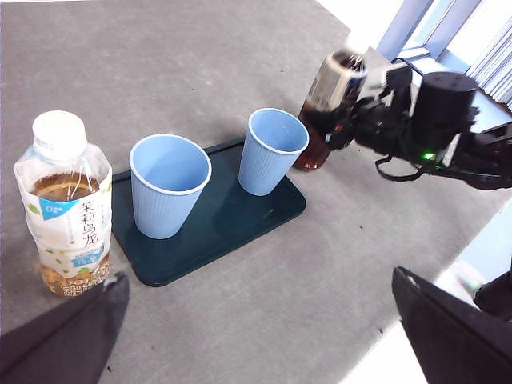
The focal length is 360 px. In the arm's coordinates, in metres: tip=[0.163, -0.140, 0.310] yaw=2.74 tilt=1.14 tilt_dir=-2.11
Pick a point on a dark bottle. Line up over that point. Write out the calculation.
Dark bottle: pixel (328, 105)
Spot straight below the gripper: below the image
Error right in the image: about 0.139 m
Error up in the image: about 0.374 m
Image right, in the arm's axes = (cos(yaw), sin(yaw)) = (cos(2.74), sin(2.74)) = (-0.920, 0.391)
Image up, in the arm's axes = (-sin(yaw), cos(yaw)) = (-0.391, -0.920)
Move = error right * image right + error up * image up = 0.139 * (-0.920, 0.391) + 0.374 * (-0.391, -0.920) = (-0.274, -0.290) m
Goal = tip + move = (0.163, -0.140) + (-0.274, -0.290) = (-0.111, -0.430) m
Distance to move = sqrt((-0.274)^2 + (-0.290)^2) = 0.399 m
Lined up to begin with (within 0.02 m)? 0.399 >= 0.02, so no
